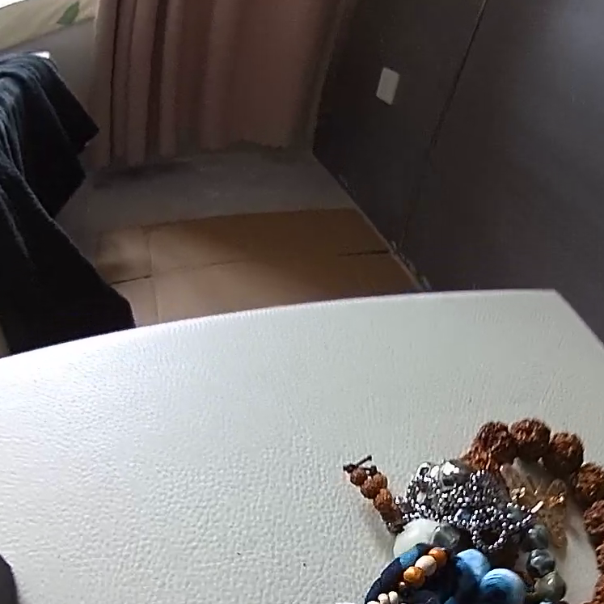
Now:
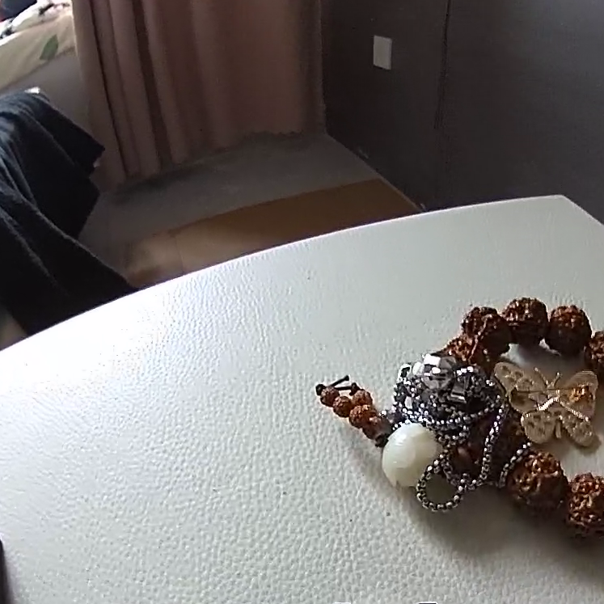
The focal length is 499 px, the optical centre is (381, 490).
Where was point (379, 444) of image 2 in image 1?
[395, 531]
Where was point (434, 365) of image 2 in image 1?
[451, 472]
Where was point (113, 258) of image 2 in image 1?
[87, 246]
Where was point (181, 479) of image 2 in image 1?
[205, 538]
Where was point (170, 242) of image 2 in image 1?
[142, 238]
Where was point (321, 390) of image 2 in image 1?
[352, 469]
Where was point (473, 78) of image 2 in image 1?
[472, 131]
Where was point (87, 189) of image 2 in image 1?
[74, 169]
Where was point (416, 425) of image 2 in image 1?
[425, 520]
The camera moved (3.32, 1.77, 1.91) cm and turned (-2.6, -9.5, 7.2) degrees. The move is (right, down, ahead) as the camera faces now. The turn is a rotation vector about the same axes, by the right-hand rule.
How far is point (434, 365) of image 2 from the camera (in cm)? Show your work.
Same point in image 1: (451, 472)
Lens distortion: small
Corrected for the turn = (451, 472) rotated by (2.6, 9.5, -7.2) degrees = (534, 434)
Shift in x = 534 - 434 = 100 px
Pixels from centre = 534 - 381 = 153 px
Depth = (focal length · move right - pixels from centre · move ahead) / shift = (499 · 3.32 - 153 · 1.91) / 100 = (1656.68 - 292.23) / 100 = 1364.45 / 100 = 13.6 cm
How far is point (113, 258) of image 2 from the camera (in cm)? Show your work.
Same point in image 1: (87, 246)
Lens distortion: too large to triangulate
Depth by eye ≈ 95.9 cm
